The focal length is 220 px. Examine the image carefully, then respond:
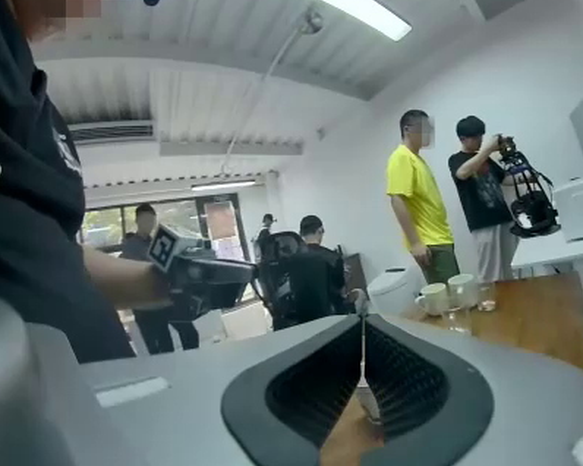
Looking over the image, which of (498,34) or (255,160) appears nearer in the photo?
(498,34)

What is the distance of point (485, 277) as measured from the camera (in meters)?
1.188

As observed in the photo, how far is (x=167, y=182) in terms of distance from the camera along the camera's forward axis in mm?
4425

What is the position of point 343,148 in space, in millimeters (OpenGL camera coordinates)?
(710, 1223, -2998)

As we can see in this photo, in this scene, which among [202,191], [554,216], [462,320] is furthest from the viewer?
[202,191]

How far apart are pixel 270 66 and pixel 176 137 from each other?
192.1 cm

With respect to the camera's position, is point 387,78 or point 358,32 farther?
point 387,78

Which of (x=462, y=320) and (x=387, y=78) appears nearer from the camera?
(x=462, y=320)

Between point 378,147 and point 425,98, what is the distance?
32.52 inches

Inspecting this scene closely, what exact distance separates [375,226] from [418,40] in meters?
2.287

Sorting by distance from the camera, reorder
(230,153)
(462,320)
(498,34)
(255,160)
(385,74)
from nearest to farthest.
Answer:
(462,320) → (498,34) → (385,74) → (230,153) → (255,160)

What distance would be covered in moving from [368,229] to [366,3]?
2483mm

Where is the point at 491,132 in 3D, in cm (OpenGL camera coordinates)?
(165.4, 85.0, -123.8)

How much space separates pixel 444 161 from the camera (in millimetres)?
1712

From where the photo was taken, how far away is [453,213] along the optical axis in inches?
68.81

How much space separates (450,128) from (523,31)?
117.0 centimetres

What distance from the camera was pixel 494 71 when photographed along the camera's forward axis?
1.040 m

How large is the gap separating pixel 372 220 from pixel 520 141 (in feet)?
6.366

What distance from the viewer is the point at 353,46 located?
1.708m

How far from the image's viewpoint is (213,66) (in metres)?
1.647

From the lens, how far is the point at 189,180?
15.060 feet

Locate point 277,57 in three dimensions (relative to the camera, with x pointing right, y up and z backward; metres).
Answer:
(-0.216, 1.469, -1.610)

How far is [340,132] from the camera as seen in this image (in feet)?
9.803
